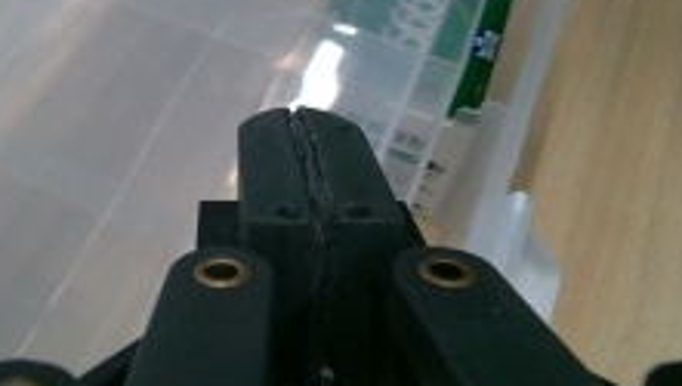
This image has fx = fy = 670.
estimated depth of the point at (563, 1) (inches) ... 11.2
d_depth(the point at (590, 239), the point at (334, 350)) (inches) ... 10.2
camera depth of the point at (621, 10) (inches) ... 16.5
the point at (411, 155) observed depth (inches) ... 11.7
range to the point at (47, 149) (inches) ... 13.2
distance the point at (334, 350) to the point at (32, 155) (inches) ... 11.7
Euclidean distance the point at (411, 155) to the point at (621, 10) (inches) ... 8.1
